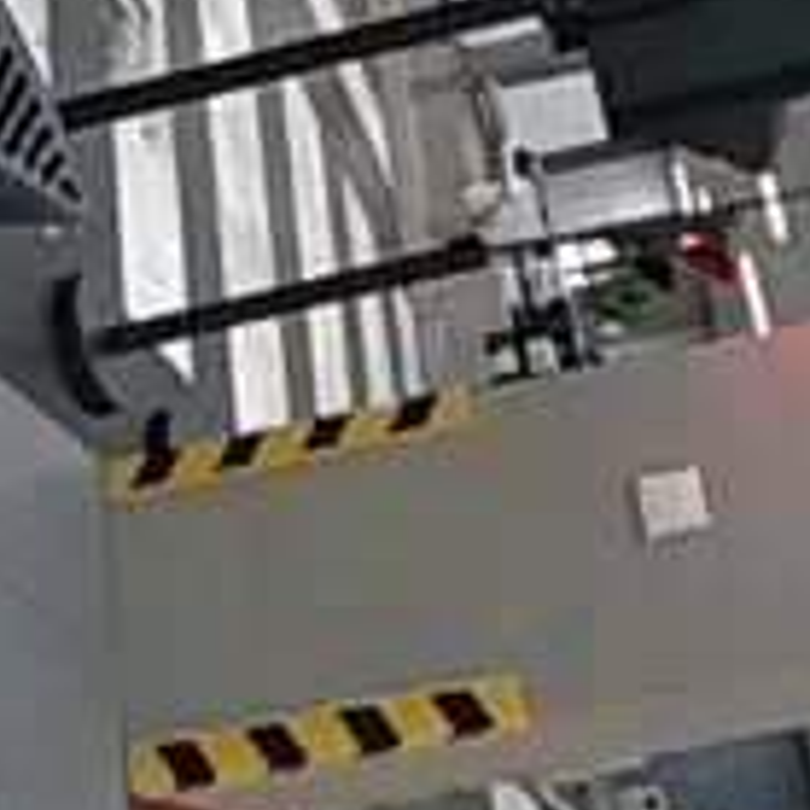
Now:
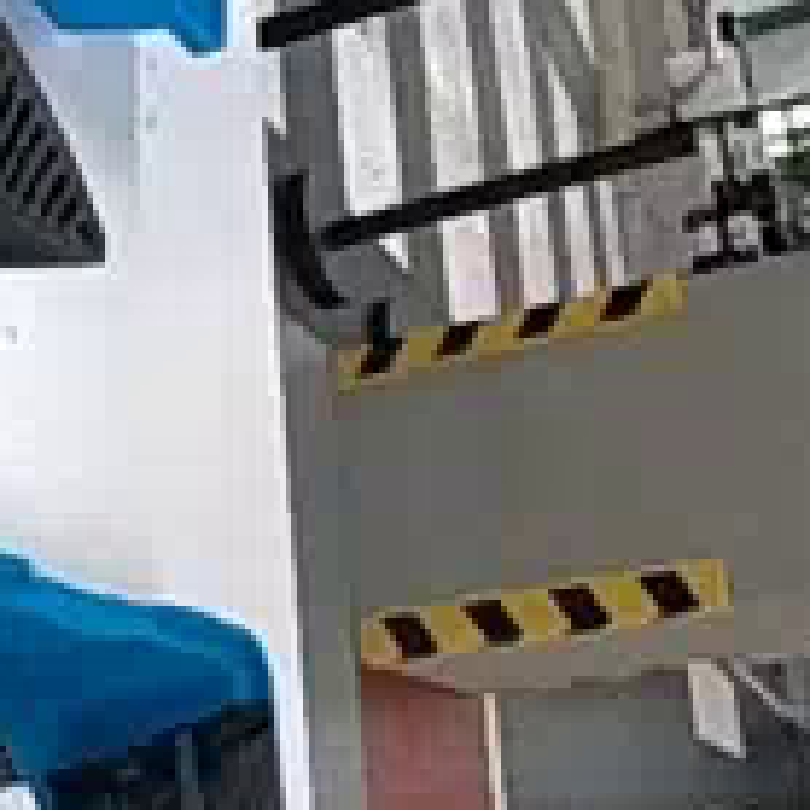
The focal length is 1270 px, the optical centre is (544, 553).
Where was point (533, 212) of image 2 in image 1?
[327, 324]
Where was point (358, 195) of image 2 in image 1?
[139, 301]
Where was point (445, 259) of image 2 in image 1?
[233, 368]
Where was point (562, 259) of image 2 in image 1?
[357, 373]
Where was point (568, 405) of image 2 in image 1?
[355, 517]
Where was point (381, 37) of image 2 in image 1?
[168, 146]
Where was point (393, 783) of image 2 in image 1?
out of view
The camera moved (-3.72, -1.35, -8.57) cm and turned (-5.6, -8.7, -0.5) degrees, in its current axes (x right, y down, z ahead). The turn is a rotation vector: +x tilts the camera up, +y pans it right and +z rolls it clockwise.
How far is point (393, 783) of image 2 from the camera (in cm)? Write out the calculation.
In image 1: out of view, so can't triangulate
Estimated depth: about 298.0 cm
